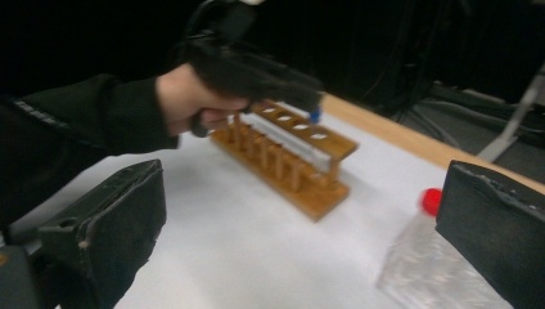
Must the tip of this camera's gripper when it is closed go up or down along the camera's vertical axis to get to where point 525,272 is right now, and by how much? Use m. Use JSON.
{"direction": "down", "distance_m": 0.020}

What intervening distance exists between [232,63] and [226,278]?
0.693 feet

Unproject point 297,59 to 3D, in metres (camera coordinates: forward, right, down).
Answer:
(1.662, 0.152, -0.561)

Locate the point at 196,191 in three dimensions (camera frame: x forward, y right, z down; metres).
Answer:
(0.388, -0.106, 0.051)

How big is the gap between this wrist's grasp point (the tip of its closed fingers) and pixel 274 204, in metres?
0.26

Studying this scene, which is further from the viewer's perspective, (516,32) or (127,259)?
(516,32)

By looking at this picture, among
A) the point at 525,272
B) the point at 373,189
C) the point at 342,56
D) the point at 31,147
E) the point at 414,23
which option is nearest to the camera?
the point at 525,272

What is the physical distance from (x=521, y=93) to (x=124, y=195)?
2.32 metres

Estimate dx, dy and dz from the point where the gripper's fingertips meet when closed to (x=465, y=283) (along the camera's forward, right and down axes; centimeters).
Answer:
(9.4, 13.6, 9.0)

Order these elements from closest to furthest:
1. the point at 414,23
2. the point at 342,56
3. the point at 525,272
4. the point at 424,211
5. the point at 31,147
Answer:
the point at 525,272
the point at 424,211
the point at 31,147
the point at 414,23
the point at 342,56

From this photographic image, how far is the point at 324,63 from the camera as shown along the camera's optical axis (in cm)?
161.7

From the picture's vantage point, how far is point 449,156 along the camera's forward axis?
1.518 ft

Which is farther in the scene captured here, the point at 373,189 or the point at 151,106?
the point at 373,189

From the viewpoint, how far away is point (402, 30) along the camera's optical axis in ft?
4.34

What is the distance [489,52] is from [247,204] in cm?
207.2

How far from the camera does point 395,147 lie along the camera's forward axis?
1.489 feet

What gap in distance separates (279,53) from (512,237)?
5.297 ft

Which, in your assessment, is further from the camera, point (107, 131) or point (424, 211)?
point (107, 131)

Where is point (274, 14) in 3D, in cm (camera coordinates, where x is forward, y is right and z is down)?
(143.0, 1.2, -71.5)

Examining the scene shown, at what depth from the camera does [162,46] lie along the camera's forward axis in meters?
1.10

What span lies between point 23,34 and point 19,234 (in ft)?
2.43

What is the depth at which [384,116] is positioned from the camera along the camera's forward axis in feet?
5.64

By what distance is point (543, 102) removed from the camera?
129.4 cm

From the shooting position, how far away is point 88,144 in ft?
0.96

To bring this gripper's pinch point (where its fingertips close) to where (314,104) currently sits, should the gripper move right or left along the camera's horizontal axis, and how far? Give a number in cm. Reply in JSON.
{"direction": "right", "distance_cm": 3.4}

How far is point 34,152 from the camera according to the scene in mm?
272

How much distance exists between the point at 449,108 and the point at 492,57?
401mm
